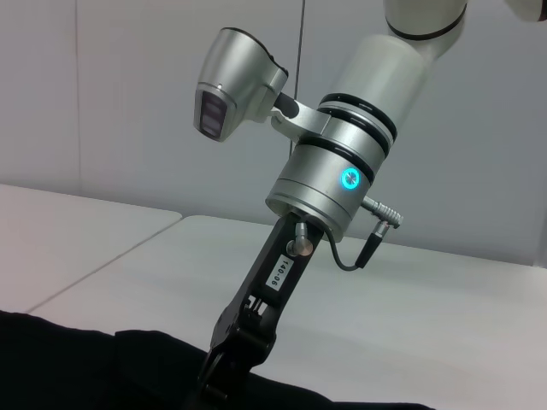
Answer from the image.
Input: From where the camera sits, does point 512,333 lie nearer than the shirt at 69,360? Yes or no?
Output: no
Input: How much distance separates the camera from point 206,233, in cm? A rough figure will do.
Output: 79
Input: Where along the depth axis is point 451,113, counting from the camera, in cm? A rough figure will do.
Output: 74
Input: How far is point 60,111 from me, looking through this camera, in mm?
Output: 883
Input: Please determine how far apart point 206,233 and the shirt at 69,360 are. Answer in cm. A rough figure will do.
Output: 37
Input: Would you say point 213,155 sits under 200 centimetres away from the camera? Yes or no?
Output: yes
